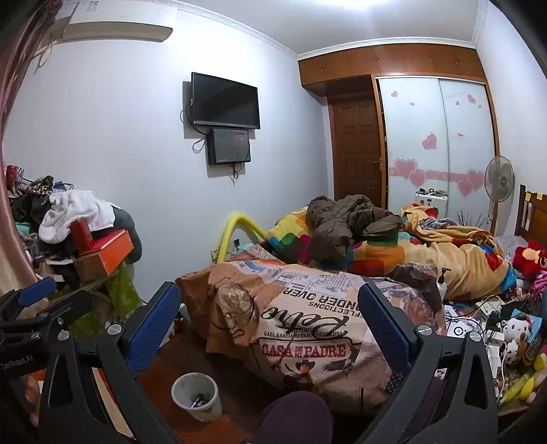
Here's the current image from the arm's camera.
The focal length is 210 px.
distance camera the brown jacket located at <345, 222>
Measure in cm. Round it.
about 92 cm
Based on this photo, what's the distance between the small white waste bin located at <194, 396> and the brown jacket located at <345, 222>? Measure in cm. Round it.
about 106 cm
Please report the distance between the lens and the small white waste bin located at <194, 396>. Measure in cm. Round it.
about 66 cm
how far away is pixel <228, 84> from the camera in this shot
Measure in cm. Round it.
about 144 cm
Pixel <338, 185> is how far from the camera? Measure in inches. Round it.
about 125 in
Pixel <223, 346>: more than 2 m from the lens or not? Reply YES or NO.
NO
